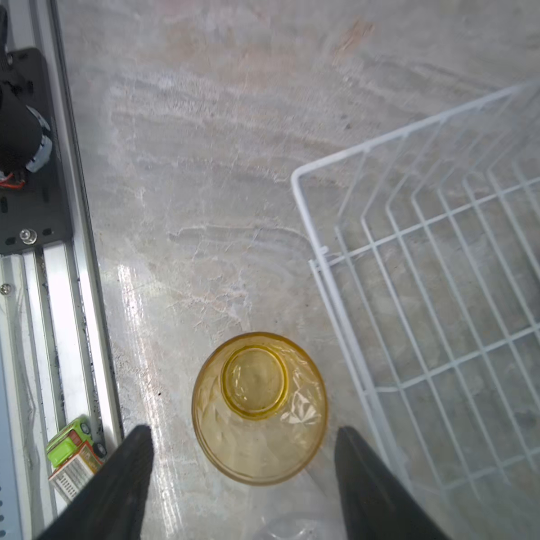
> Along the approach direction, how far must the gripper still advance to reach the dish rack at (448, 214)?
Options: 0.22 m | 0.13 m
0.22 m
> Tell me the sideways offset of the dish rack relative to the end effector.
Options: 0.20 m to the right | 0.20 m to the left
0.20 m to the right
